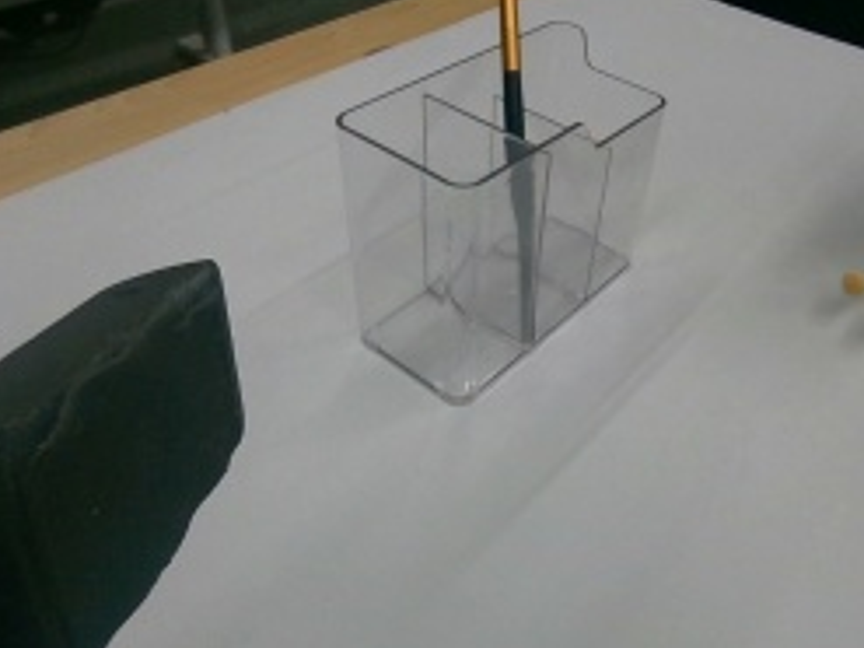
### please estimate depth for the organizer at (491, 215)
Depth: 24.5 centimetres.

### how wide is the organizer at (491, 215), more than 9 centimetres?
yes

